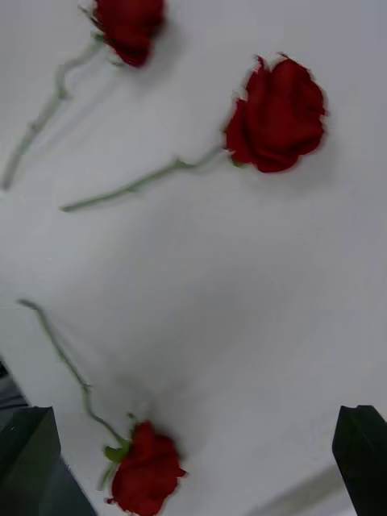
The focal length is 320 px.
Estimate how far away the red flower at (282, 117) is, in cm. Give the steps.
Physical span: about 7.4 cm
Edge pixels: (237, 100), (323, 133)
Span in the image = sqrt((323 - 237)^2 + (133 - 100)^2) = 92 px
Distance from the camera = focal length * physical span / span in the image = 320 * 7.4 / 92 = 25.7 cm
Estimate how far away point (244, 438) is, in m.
0.328
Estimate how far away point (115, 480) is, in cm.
31.6
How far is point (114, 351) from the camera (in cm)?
38.4
